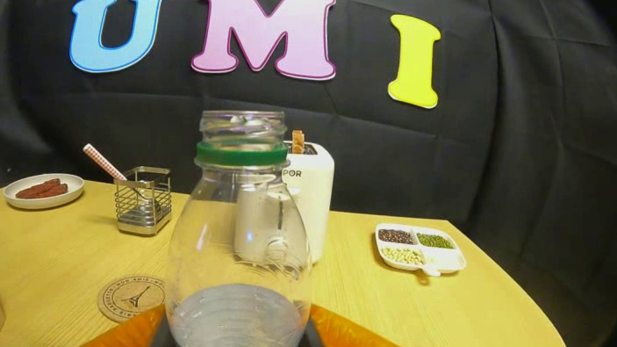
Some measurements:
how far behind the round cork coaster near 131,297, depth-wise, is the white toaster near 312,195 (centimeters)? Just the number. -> 11.2
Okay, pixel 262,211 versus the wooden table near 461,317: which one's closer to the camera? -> pixel 262,211
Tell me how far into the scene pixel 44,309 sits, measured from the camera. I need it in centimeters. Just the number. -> 16.7
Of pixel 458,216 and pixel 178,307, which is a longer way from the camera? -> pixel 458,216
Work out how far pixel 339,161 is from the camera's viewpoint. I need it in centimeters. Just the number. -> 69.4
